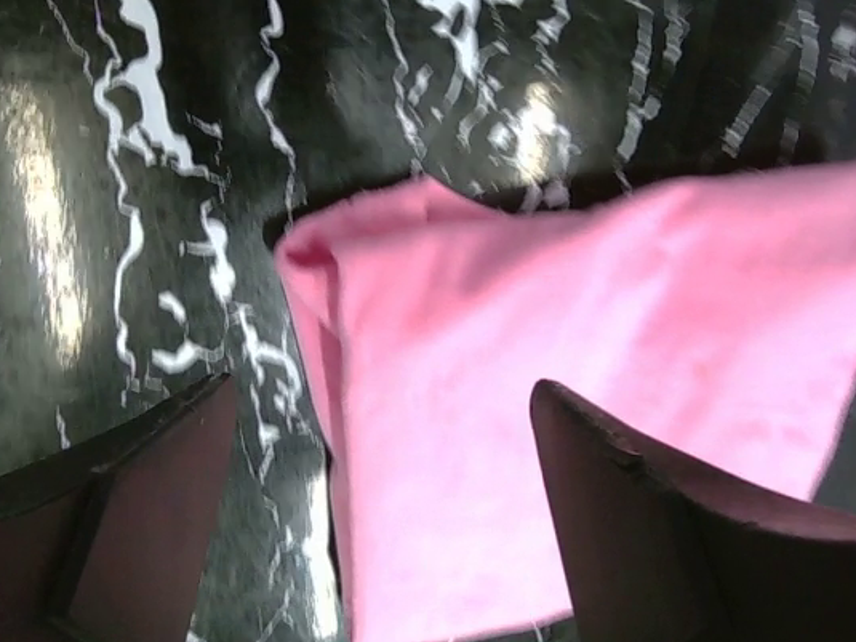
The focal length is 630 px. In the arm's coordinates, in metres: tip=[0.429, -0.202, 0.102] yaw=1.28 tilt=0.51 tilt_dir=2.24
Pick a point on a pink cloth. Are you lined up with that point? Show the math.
Pink cloth: pixel (711, 308)
Going straight down, the gripper lands at: (328, 286)
Gap right in the picture ≈ 0.154 m
Gap up in the picture ≈ -0.027 m
Picture right, in the arm's axes = (cos(yaw), sin(yaw)) = (cos(1.28), sin(1.28)) = (0.287, 0.958)
Picture up, in the arm's axes = (-sin(yaw), cos(yaw)) = (-0.958, 0.287)
Move = gap right * picture right + gap up * picture up = 0.154 * (0.287, 0.958) + (-0.027) * (-0.958, 0.287) = (0.070, 0.140) m
Goal = tip + move = (0.429, -0.202) + (0.070, 0.140) = (0.499, -0.062) m
Distance to move = sqrt(0.070^2 + 0.140^2) = 0.157 m
Lined up (within 0.02 m)? 0.157 >= 0.02, so no
